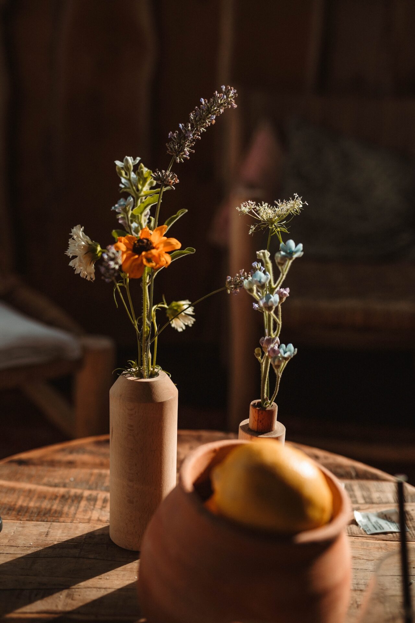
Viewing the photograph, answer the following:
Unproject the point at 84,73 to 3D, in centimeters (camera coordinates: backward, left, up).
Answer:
(-211, 44, 85)

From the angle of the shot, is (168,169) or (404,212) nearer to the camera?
(168,169)

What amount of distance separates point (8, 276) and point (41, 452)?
983 millimetres

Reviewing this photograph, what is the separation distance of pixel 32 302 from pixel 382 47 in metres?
1.63

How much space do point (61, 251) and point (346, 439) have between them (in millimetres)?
1241

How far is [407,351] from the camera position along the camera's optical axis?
2377 mm

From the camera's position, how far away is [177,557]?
1.57ft

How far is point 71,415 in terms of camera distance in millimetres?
1507

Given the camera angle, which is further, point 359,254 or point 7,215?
point 7,215

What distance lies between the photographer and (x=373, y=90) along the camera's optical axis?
2297mm

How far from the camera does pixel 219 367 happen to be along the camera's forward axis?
227 centimetres

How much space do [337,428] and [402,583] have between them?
142cm

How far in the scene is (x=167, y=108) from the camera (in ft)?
7.20

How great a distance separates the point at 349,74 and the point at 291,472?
2127 mm

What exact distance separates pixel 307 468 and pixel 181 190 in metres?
1.84

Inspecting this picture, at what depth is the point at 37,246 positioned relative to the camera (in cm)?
225

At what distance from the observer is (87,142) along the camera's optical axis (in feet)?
7.12

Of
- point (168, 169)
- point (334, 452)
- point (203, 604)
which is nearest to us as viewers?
point (203, 604)

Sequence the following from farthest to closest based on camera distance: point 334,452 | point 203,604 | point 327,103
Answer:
point 327,103, point 334,452, point 203,604

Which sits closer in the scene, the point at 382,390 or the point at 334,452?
the point at 334,452

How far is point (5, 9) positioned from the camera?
6.64 feet

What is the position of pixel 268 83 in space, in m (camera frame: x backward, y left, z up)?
(-2.25, -0.23, 0.87)

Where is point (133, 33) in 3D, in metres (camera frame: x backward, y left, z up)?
(-2.11, 0.27, 0.99)
